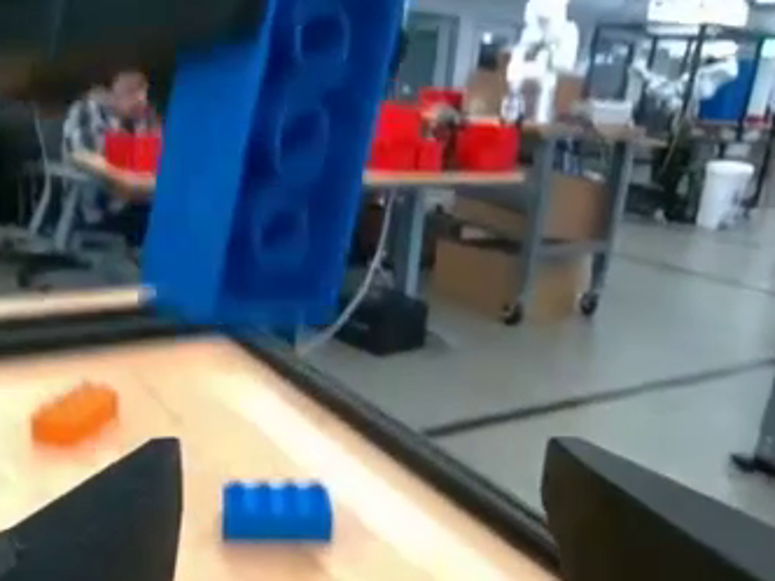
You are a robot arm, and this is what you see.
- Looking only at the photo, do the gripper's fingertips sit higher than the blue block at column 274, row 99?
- No.
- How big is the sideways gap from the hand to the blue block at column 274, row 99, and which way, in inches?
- Measured sideways from the fingers, the position of the blue block at column 274, row 99 is 0.5 in left.
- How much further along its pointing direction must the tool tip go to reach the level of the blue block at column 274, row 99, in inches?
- Along where the gripper points, the separation between its tips and the blue block at column 274, row 99 is 1.0 in.
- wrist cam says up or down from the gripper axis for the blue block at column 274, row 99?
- Aiming the end effector at the blue block at column 274, row 99 requires, in the camera image, a move up.
